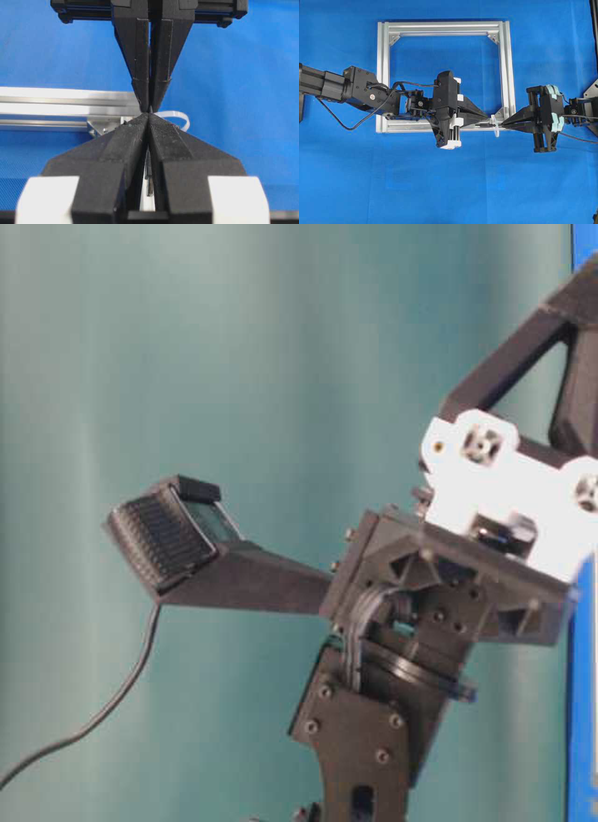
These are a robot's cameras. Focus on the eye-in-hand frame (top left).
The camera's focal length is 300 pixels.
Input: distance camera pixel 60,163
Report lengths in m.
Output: From where the picture was taken, pixel 60,163 is about 0.07 m away.
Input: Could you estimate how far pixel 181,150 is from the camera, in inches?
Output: From the lens, pixel 181,150 is about 3 in away.
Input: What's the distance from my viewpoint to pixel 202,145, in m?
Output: The distance from the camera to pixel 202,145 is 0.09 m.
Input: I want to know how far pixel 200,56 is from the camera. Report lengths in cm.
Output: Seen from the camera, pixel 200,56 lies at a depth of 36 cm.
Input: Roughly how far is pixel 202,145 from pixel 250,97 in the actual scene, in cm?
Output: The estimated distance from pixel 250,97 to pixel 202,145 is 26 cm.
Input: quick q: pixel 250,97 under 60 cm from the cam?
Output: Yes
